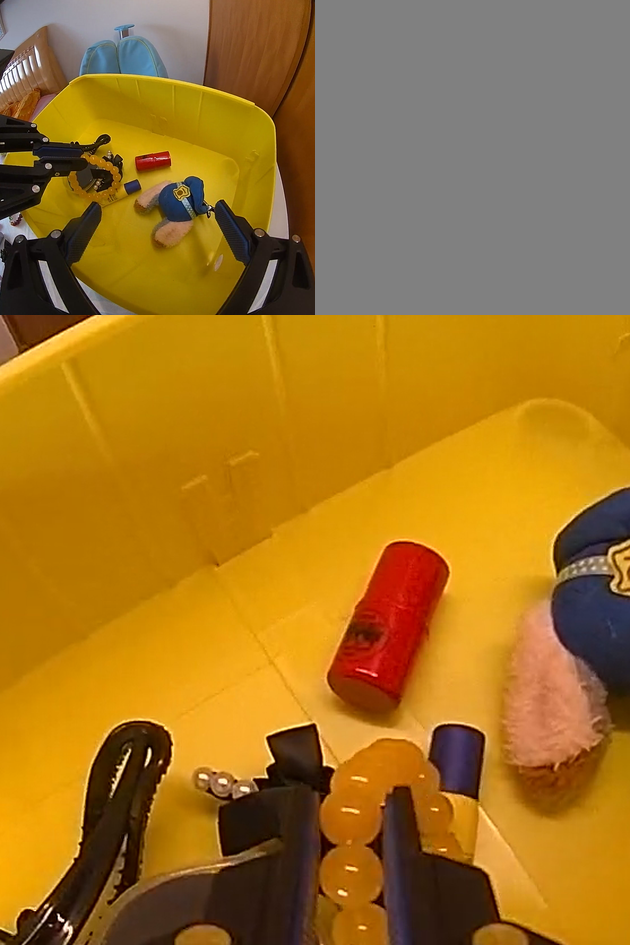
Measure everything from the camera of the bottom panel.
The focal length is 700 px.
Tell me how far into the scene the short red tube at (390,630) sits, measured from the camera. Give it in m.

Around 0.215 m.

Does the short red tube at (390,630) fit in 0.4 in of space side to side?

no

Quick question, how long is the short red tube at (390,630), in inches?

2.3 in or so.

